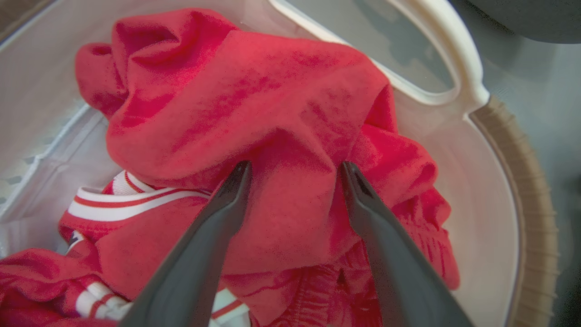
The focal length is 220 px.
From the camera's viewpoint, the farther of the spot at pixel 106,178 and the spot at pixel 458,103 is the spot at pixel 106,178.
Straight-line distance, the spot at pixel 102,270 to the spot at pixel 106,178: 2.3 in.
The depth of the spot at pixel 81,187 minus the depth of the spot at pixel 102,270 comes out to 0.9 in.
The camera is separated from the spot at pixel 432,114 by 4.0 in.
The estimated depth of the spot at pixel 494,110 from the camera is 3.3 in.
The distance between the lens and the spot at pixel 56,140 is 4.4 in.
